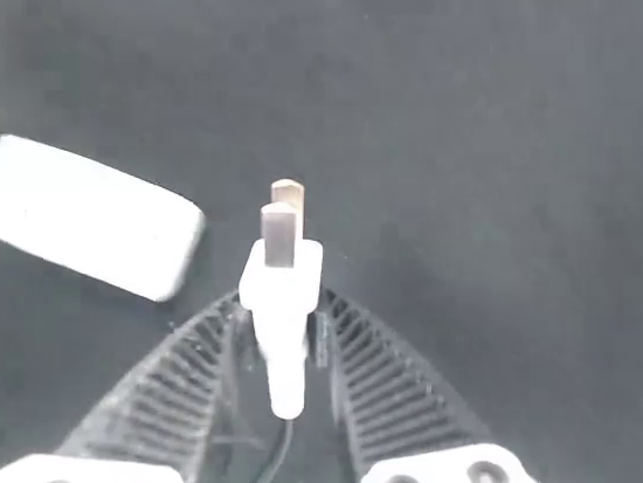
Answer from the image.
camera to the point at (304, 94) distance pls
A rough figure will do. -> Around 164 mm
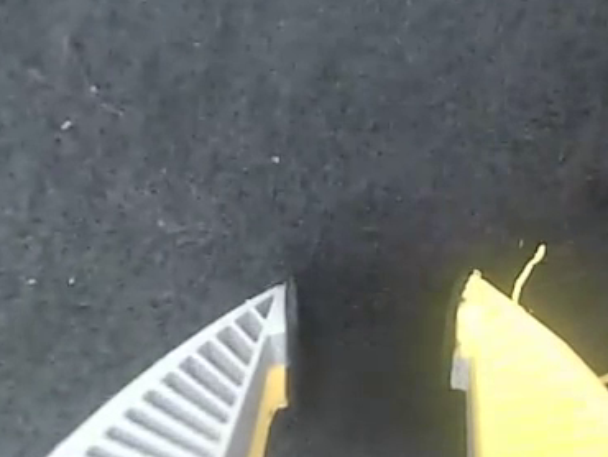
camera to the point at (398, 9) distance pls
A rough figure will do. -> Around 111 mm
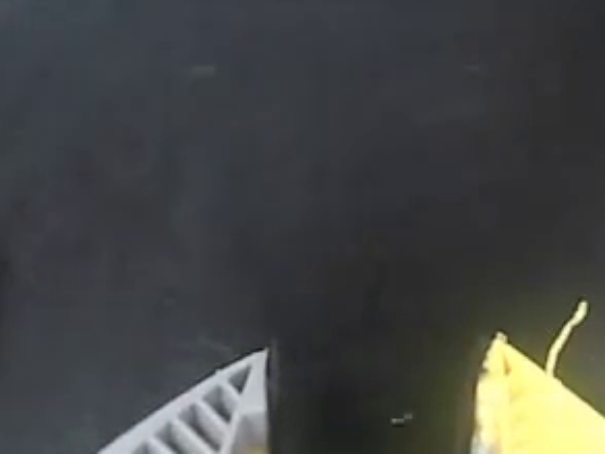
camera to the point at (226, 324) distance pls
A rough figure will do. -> Around 142 mm
